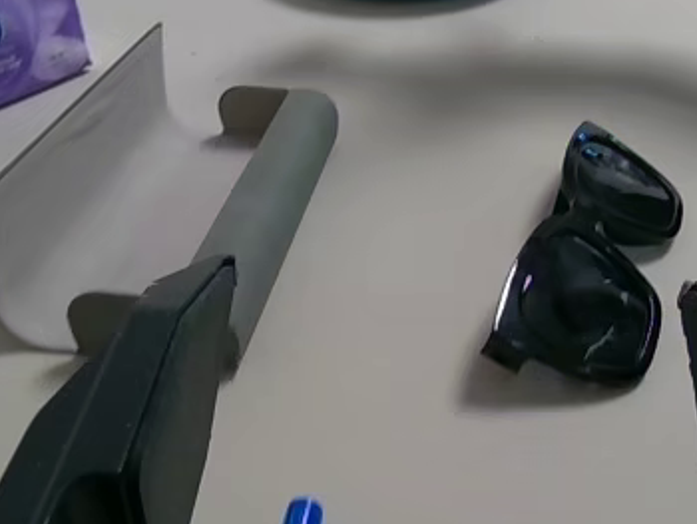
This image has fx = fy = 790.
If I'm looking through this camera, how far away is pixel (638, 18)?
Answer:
Around 49 cm.
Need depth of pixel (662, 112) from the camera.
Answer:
Close to 39 cm.
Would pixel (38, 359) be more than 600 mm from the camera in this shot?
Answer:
no
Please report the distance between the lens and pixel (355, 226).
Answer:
Estimated at 33 cm.
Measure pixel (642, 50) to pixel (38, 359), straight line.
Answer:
The distance is about 37 cm.
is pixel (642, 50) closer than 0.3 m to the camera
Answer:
no
